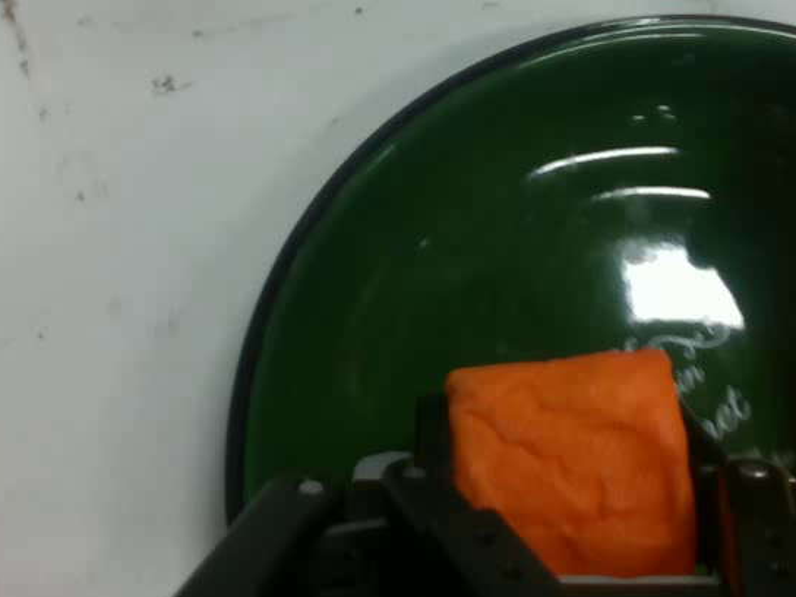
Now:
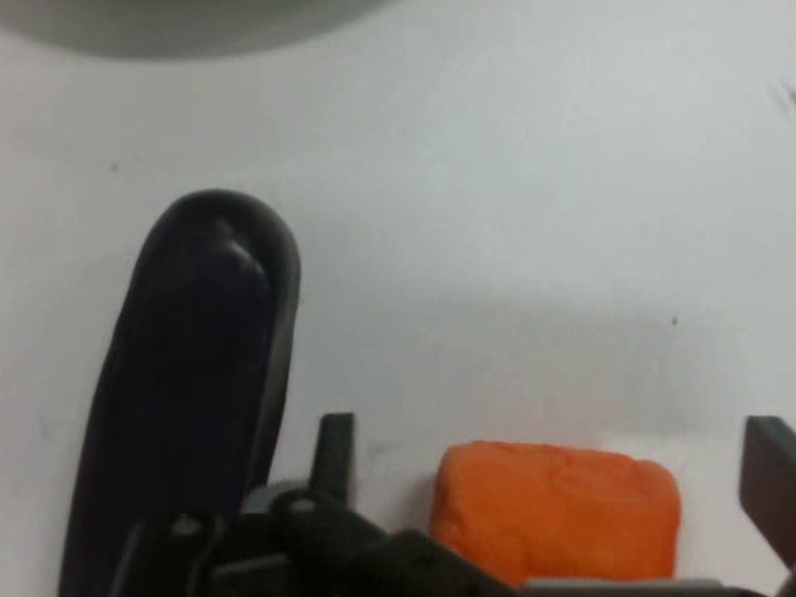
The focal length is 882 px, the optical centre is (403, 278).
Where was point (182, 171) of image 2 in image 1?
out of view
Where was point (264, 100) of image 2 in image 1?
out of view
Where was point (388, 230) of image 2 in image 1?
out of view
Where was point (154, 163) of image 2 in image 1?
out of view
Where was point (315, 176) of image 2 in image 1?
out of view
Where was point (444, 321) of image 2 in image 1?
out of view
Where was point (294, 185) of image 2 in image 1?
out of view
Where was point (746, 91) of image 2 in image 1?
out of view
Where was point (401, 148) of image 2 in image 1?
out of view
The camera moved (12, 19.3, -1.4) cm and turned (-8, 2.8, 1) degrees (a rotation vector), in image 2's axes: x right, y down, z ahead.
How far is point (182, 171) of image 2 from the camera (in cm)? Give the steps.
In image 1: out of view, so can't triangulate
Estimated depth ≈ 23.9 cm
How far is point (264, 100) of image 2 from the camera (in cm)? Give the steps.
In image 1: out of view, so can't triangulate
Estimated depth ≈ 24.2 cm
